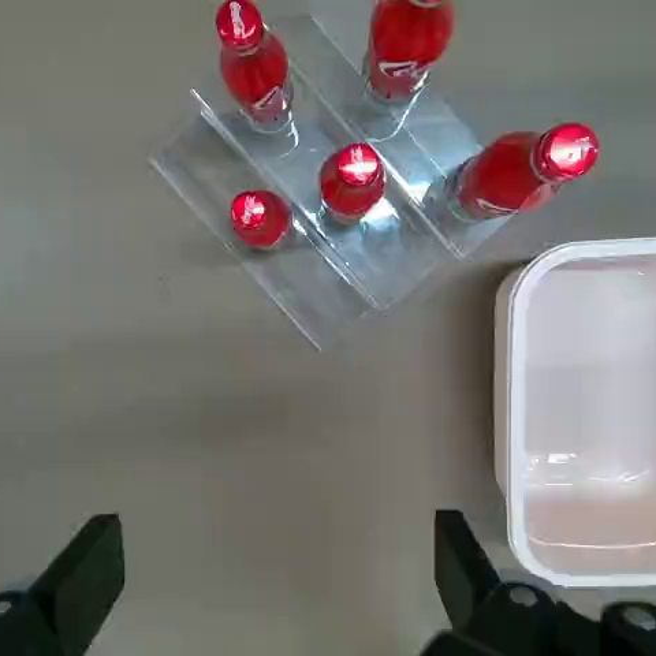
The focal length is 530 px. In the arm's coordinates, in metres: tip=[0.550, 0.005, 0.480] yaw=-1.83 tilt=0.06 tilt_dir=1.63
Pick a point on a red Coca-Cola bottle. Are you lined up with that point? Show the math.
Red Coca-Cola bottle: at (412, 30)
Going straight down, the gripper lands at: (327, 322)
Offset right in the picture: about 0.059 m
Offset up in the picture: about 0.210 m
Picture right, in the arm's axes = (cos(yaw), sin(yaw)) = (cos(-1.83), sin(-1.83)) = (-0.256, -0.967)
Picture up, in the arm's axes = (-sin(yaw), cos(yaw)) = (0.967, -0.256)
Move = offset right * picture right + offset up * picture up = 0.059 * (-0.256, -0.967) + 0.210 * (0.967, -0.256) = (0.188, -0.111) m
Goal = tip + move = (0.550, 0.005) + (0.188, -0.111) = (0.738, -0.106) m
Distance to move = sqrt(0.188^2 + (-0.111)^2) = 0.218 m
Lined up (within 0.02 m)? 0.218 >= 0.02, so no
